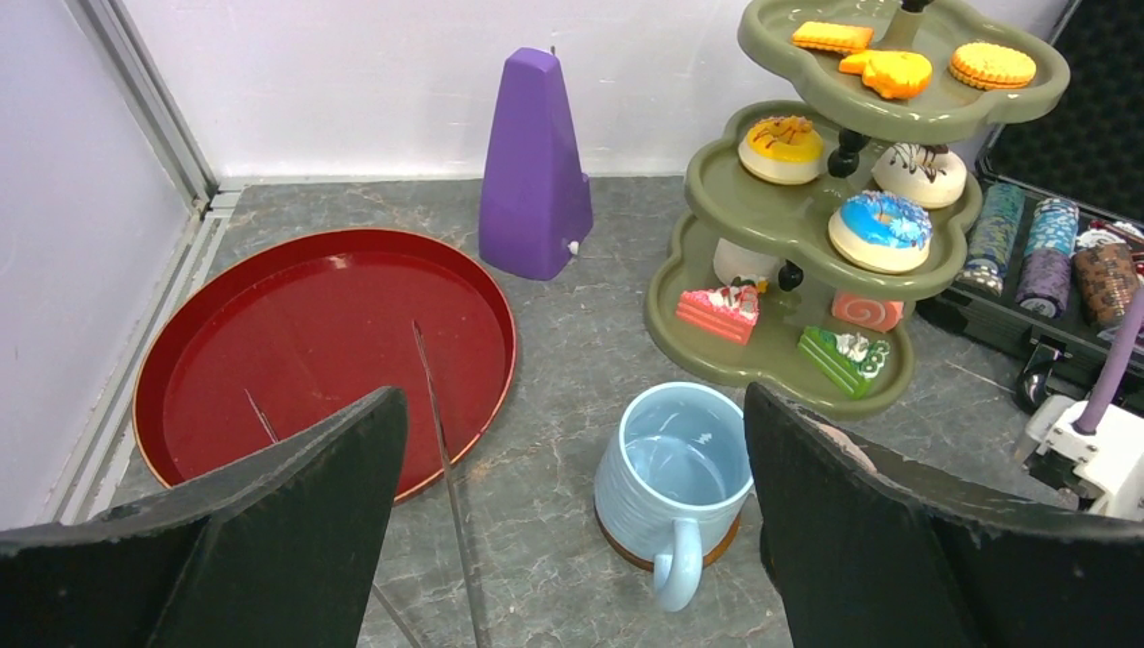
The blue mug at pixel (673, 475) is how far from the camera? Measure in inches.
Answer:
roughly 17 inches
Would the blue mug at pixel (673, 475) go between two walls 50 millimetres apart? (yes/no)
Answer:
no
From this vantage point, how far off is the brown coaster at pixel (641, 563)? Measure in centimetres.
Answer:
roughly 40 centimetres
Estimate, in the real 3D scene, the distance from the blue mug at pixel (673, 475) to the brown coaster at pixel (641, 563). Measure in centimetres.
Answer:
roughly 7 centimetres
